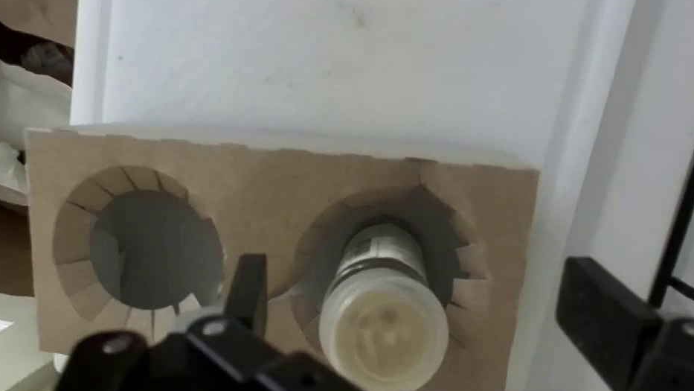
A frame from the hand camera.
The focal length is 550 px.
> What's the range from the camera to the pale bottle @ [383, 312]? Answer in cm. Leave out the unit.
19.2
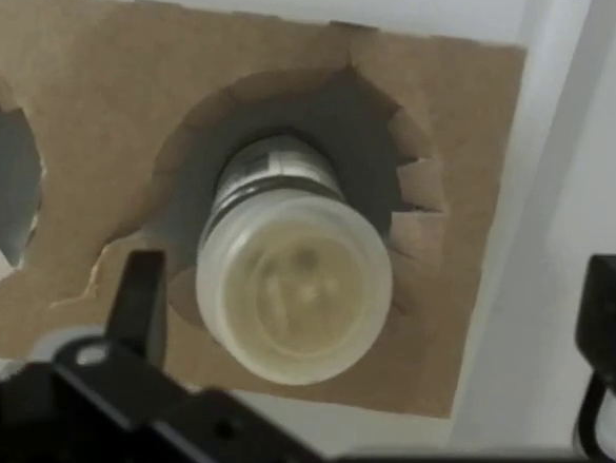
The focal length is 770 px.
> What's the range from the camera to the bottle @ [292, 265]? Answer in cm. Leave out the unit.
17.9
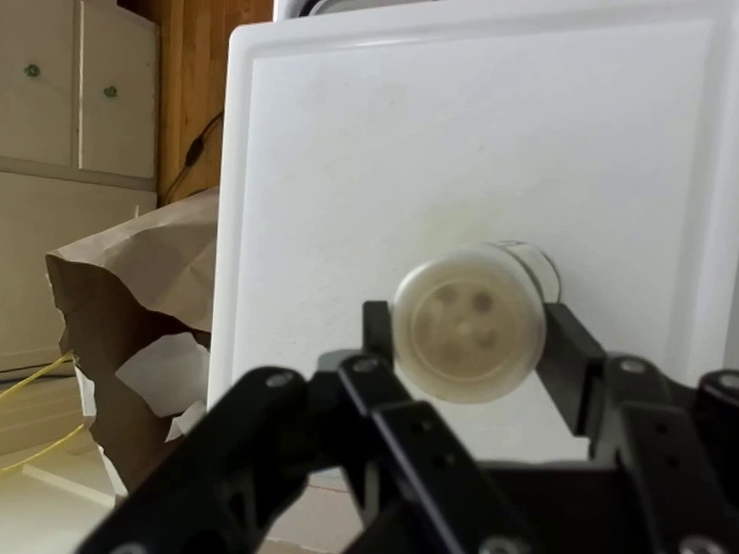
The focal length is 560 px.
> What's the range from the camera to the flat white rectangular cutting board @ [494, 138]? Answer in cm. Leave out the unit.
28.2
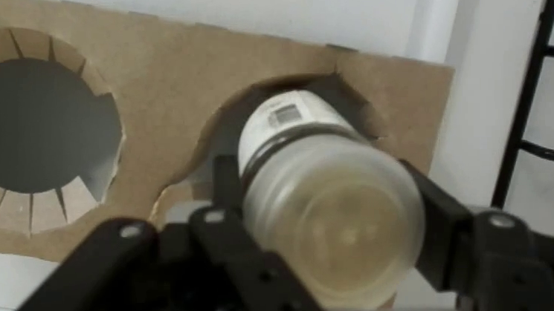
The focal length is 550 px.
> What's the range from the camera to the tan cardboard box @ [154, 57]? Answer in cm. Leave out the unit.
19.7
